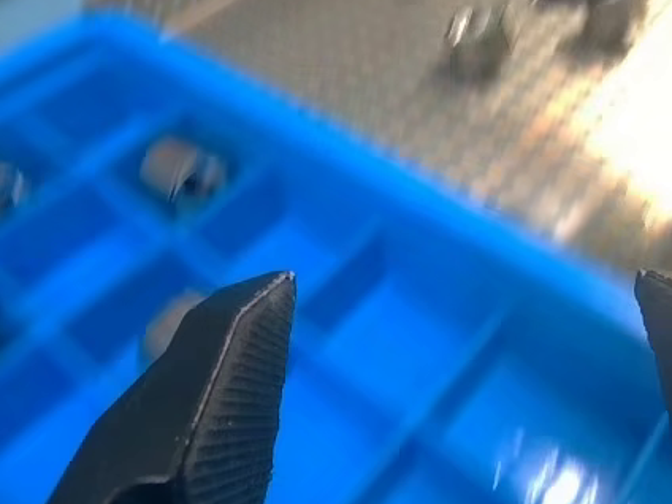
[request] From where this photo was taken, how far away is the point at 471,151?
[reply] About 30.8 centimeters
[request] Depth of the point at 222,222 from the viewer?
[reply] About 25.2 centimeters
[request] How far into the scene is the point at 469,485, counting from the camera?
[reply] About 18.0 centimeters
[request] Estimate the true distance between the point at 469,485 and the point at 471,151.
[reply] About 17.7 centimeters
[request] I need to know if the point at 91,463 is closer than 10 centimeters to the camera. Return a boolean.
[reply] True
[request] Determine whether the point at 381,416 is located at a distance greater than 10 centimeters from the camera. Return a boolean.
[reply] True
